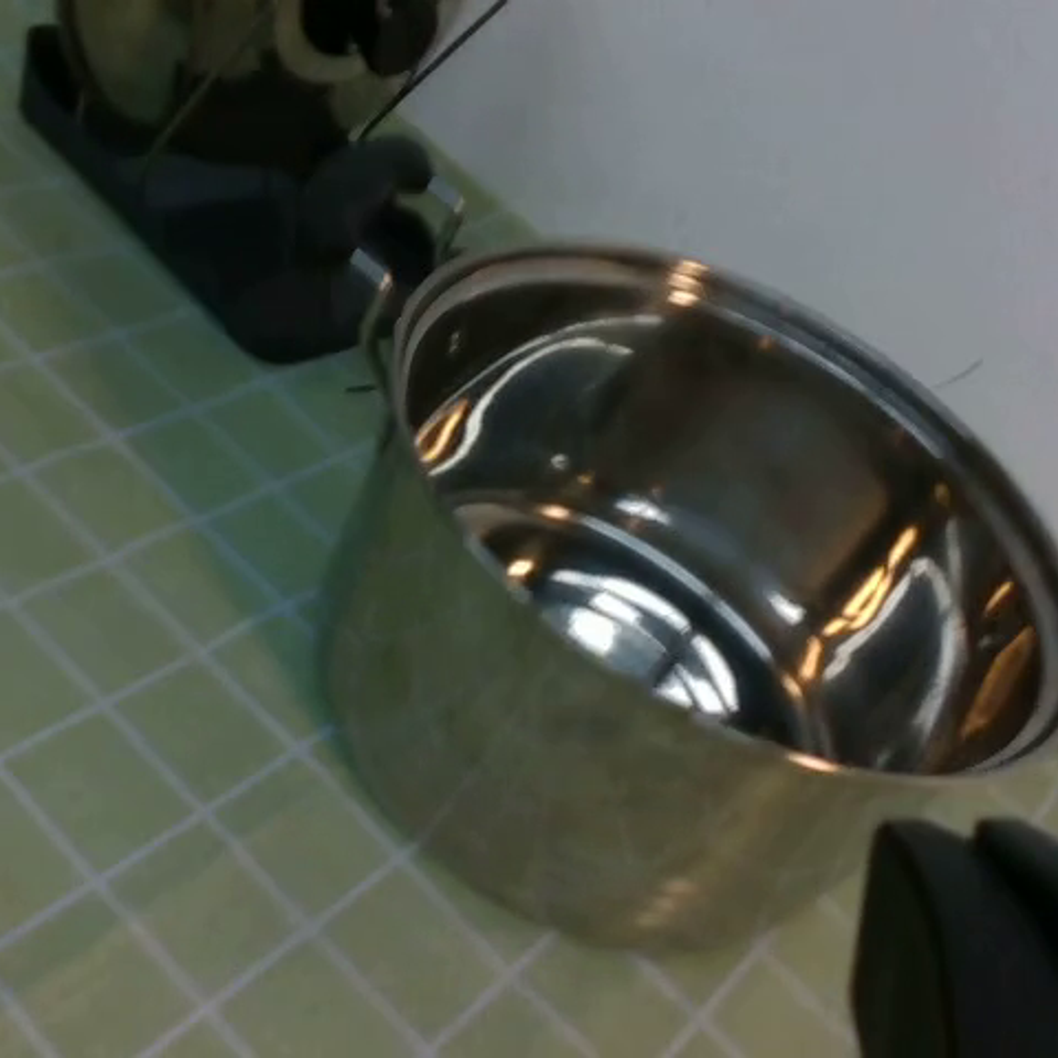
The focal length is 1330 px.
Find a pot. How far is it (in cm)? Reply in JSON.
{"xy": [693, 600], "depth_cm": 53.6}
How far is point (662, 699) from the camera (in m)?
0.33
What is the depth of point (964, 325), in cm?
62.1
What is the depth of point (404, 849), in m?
0.43
